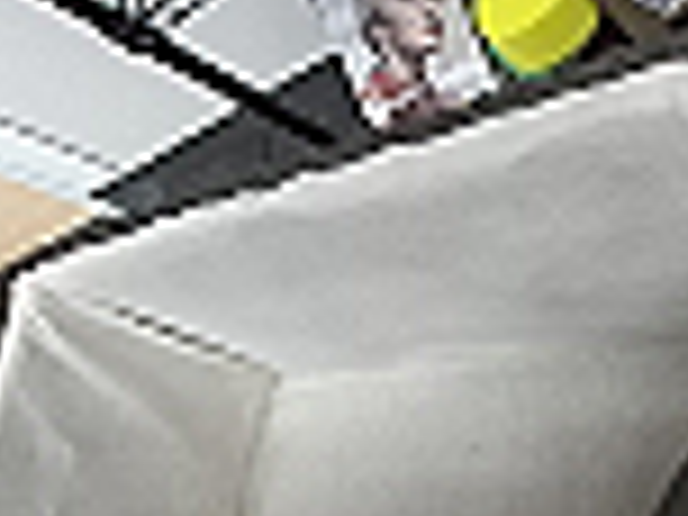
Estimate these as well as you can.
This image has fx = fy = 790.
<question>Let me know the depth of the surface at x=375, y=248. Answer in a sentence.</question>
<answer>The depth at the surface at x=375, y=248 is 0.284 m.</answer>
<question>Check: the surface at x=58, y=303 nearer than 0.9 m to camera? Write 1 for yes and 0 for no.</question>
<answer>1</answer>
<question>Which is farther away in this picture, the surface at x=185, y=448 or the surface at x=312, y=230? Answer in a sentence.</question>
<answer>Of the surface at x=185, y=448 and the surface at x=312, y=230, the one with the larger depth is the surface at x=185, y=448.</answer>
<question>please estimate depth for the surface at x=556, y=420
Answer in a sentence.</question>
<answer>The surface at x=556, y=420 appears at a camera distance of 0.304 m.</answer>
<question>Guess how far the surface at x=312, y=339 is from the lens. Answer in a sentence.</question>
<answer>In camera coordinates, the surface at x=312, y=339 has a depth of 0.376 m.</answer>
